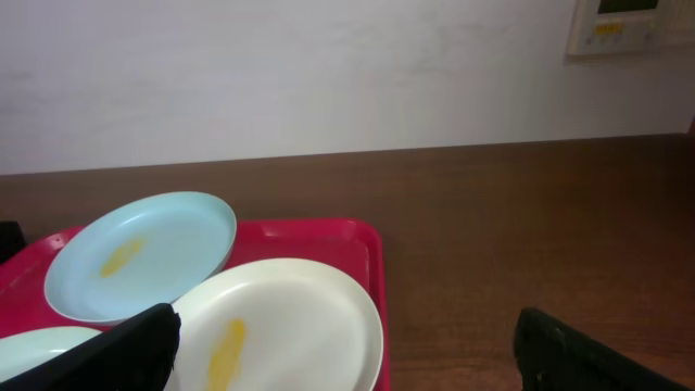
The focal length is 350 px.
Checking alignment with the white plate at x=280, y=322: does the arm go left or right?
left
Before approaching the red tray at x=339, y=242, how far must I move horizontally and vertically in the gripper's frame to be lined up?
left by 0.8 centimetres / down by 14.4 centimetres
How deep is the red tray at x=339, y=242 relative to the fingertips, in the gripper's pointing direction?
26.8 centimetres
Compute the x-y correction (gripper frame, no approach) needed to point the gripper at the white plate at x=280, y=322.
left by 5.6 centimetres / down by 15.5 centimetres
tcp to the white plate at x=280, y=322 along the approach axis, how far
15.8 centimetres
